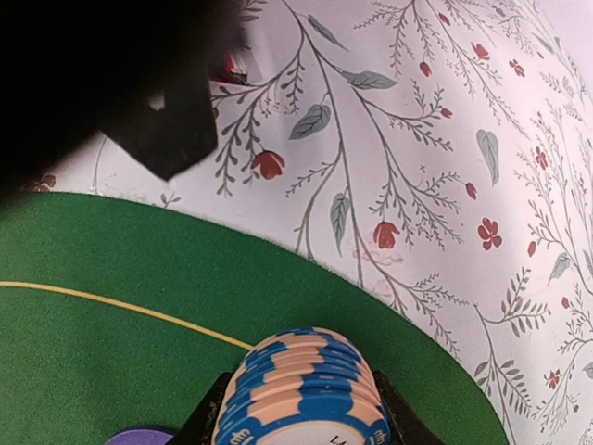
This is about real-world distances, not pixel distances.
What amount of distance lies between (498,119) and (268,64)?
0.439 ft

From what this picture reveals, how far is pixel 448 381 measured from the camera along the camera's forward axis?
11.4 centimetres

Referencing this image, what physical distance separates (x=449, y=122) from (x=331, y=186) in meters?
0.077

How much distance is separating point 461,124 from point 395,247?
80 mm

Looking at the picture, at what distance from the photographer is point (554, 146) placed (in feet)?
0.546

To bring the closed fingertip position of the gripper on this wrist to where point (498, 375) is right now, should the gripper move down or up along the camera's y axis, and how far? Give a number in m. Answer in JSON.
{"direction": "down", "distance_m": 0.024}

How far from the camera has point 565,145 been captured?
171 mm

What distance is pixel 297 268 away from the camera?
0.110m

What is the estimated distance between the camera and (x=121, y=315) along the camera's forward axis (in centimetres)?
9.3

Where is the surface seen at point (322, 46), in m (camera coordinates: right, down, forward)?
(0.012, -0.083, 0.135)

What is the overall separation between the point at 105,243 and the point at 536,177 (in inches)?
8.74

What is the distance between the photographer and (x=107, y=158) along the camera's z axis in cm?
10.3

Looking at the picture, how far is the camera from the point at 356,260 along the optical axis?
117mm

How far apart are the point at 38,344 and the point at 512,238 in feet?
0.712

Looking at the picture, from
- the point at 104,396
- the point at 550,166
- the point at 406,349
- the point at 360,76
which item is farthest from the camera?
the point at 550,166

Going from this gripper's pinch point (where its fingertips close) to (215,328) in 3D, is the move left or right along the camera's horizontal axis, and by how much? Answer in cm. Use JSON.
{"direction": "left", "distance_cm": 2.9}

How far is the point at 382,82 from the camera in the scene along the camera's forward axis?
0.138m

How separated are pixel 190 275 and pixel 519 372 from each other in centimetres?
16.6

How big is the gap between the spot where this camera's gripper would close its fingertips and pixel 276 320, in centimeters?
2.3

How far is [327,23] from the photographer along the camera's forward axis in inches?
5.49

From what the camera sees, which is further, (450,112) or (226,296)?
(450,112)

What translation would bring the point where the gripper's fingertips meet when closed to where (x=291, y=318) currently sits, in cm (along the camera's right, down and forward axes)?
(-0.4, -1.9, 1.2)

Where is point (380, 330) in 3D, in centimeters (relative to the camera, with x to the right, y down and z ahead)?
(3.1, 4.1, 11.1)

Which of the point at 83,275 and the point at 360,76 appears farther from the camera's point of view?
the point at 360,76

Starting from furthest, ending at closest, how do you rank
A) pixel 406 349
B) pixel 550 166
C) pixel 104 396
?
pixel 550 166, pixel 406 349, pixel 104 396

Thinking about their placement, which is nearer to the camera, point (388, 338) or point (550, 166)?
point (388, 338)

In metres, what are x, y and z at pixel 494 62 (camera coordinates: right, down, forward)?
(0.133, -0.107, 0.167)
